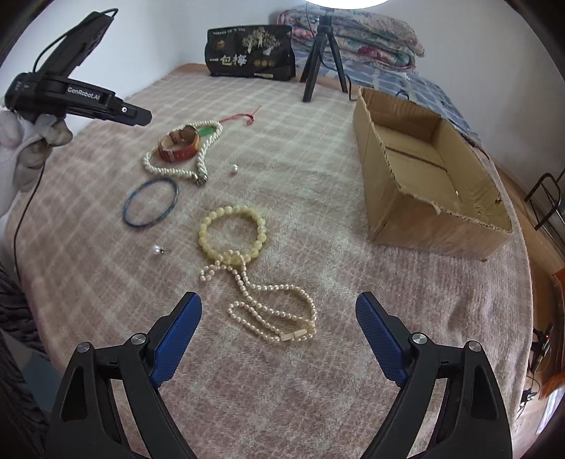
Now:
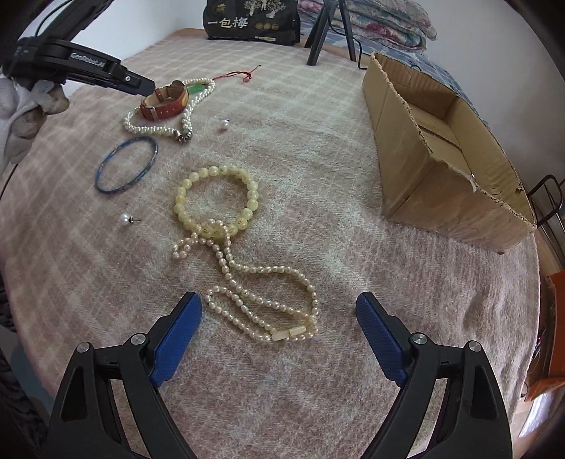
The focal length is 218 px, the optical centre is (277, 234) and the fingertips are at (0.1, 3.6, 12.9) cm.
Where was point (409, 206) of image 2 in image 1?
[387, 230]
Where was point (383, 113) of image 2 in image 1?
[368, 149]
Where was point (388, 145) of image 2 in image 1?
[371, 179]
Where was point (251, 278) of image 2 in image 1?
[263, 294]
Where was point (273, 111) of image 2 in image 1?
[275, 154]
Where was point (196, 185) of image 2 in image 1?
[215, 222]
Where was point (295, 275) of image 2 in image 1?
[297, 291]
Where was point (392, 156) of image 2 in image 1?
[373, 190]
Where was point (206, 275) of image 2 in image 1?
[227, 293]
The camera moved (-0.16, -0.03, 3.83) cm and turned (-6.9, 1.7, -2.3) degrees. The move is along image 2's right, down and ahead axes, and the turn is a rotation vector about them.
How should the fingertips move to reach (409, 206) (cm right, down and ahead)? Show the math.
Match in image 1: (387, 230)
Lens distortion: too large to triangulate
Depth ≈ 12.6 cm
Right of the camera ≈ 8.8 cm
Down from the camera ≈ -1.9 cm
From the fingertips = (right, down, depth) − fingertips = (8.8, -1.9, 12.6) − (0.1, 3.6, 12.9) = (8.7, -5.5, -0.3) cm
Between the fingers? no
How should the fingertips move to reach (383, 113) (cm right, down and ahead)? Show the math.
Match in image 1: (368, 149)
Lens distortion: too large to triangulate
Depth ≈ 15.5 cm
Right of the camera ≈ 9.4 cm
Down from the camera ≈ -10.8 cm
From the fingertips = (right, down, depth) − fingertips = (9.4, -10.8, 15.5) − (0.1, 3.6, 12.9) = (9.3, -14.4, 2.6) cm
Between the fingers? no
